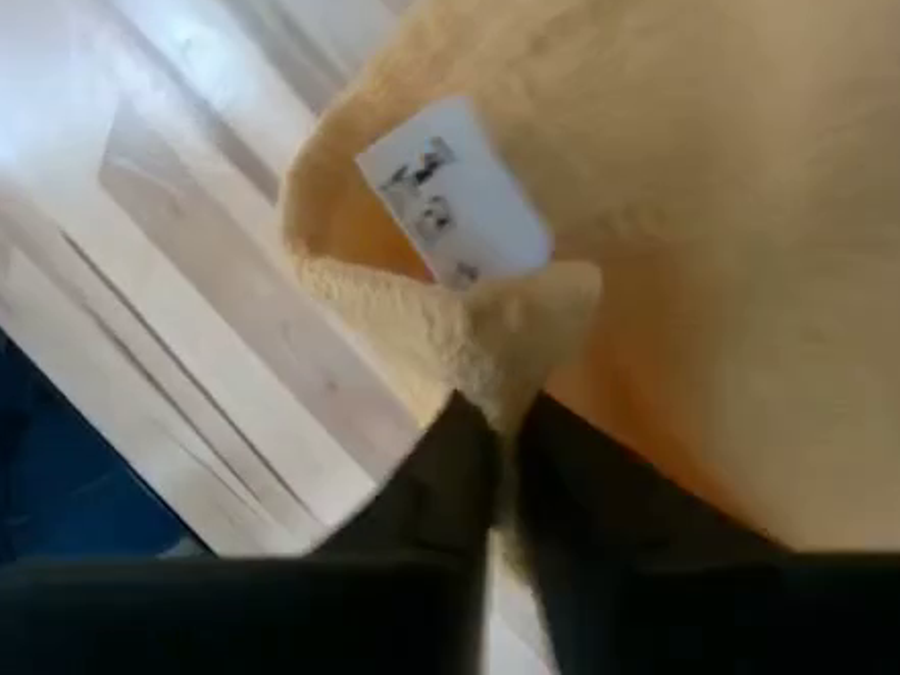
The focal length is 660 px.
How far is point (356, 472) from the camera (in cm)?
21.7
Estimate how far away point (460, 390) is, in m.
0.097
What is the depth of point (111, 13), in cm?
15.8
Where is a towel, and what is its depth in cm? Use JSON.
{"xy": [788, 115], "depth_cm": 8.5}
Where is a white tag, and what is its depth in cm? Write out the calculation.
Location: (447, 188)
Endpoints: (407, 234), (508, 172)
Apparent span = sqrt((508 - 407)**2 + (234 - 172)**2) = 119 px
Physical span ~ 2.0 cm
Distance from the camera = focal length * physical span / apparent span = 660 * 2.0 / 119 = 11.1 cm
